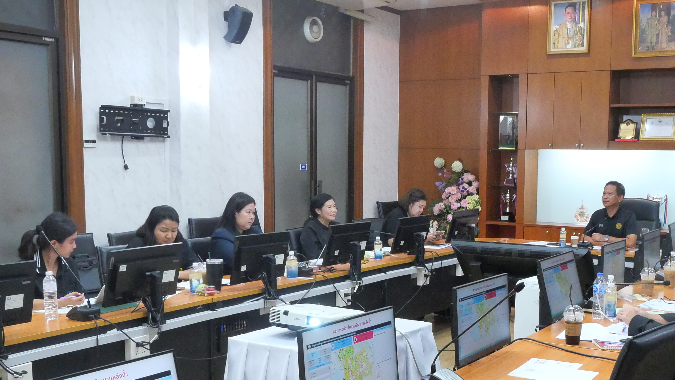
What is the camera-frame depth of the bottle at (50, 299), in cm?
365.7
